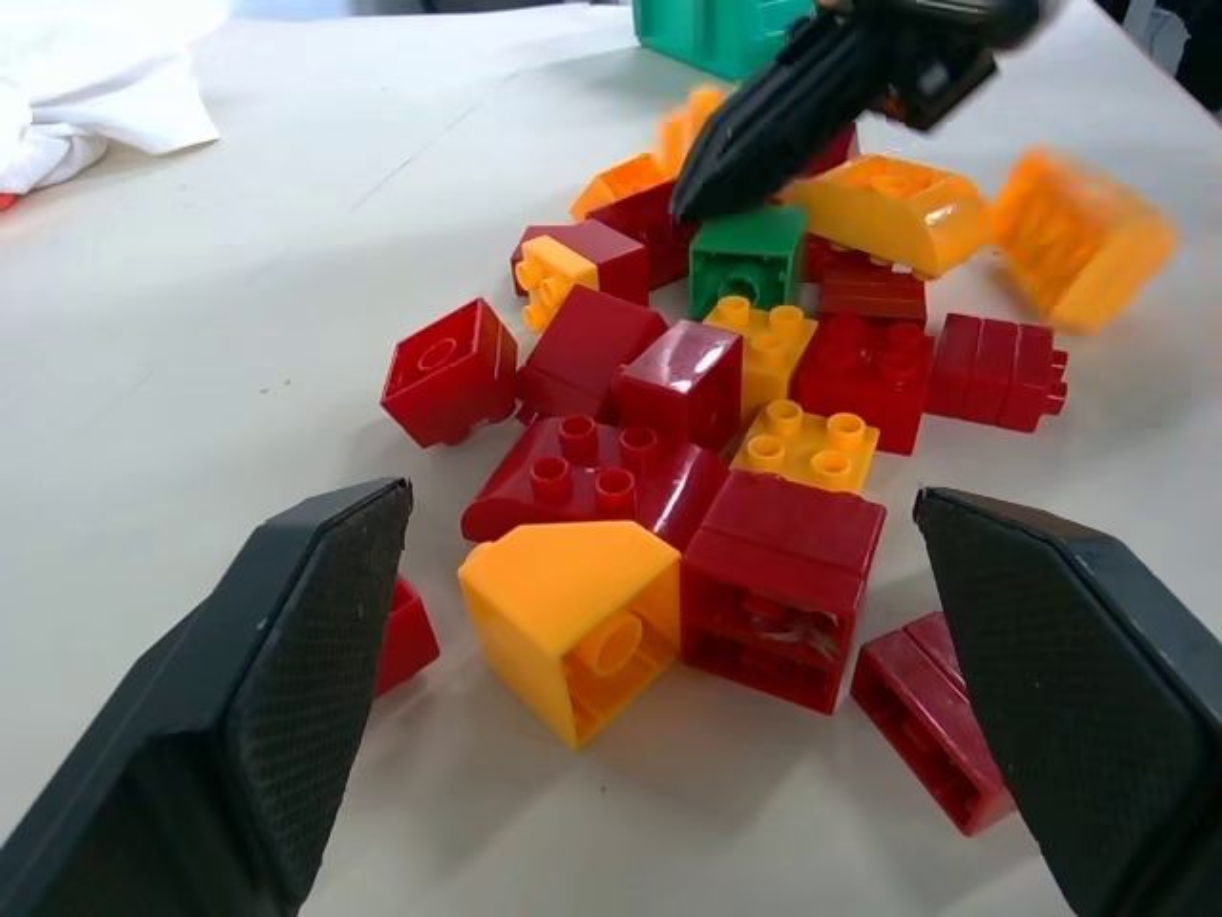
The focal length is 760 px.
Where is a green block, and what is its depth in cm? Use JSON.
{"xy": [747, 258], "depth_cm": 22.8}
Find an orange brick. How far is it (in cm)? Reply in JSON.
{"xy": [1079, 228], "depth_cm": 22.0}
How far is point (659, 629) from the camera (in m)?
0.143
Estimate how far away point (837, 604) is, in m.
0.126
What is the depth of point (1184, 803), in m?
0.059
